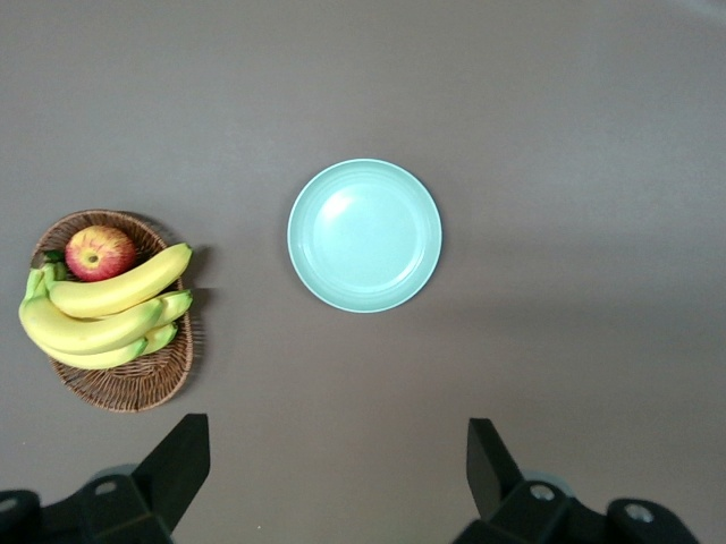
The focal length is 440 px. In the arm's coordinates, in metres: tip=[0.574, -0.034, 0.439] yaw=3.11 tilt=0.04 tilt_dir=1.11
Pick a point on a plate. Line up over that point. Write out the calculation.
Plate: at (364, 227)
Going straight down, the gripper lands at: (364, 282)
Offset right in the picture ≈ 0.002 m
Offset up in the picture ≈ 0.075 m
Picture right, in the arm's axes = (cos(yaw), sin(yaw)) = (cos(3.11), sin(3.11)) = (-1.000, 0.032)
Picture up, in the arm's axes = (-sin(yaw), cos(yaw)) = (-0.032, -1.000)
Move = offset right × picture right + offset up × picture up = 0.002 × (-1.000, 0.032) + 0.075 × (-0.032, -1.000) = (-0.004, -0.075) m
New position = tip + move = (0.574, -0.034) + (-0.004, -0.075) = (0.570, -0.109) m
Distance to move = √((-0.004)² + (-0.075)²) = 0.075 m
Lined up already (within 0.02 m)? 0.075 ≥ 0.02, so no
